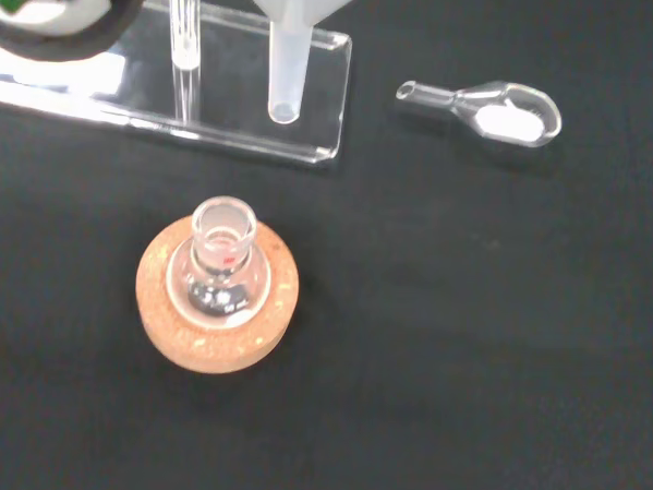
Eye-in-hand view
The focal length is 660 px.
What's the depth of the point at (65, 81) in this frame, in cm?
39.1 centimetres
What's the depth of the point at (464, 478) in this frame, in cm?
33.6 centimetres
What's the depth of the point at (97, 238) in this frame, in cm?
35.5 centimetres
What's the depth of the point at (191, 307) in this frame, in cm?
31.2 centimetres
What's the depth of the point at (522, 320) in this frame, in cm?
37.9 centimetres
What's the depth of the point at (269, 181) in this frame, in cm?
38.7 centimetres
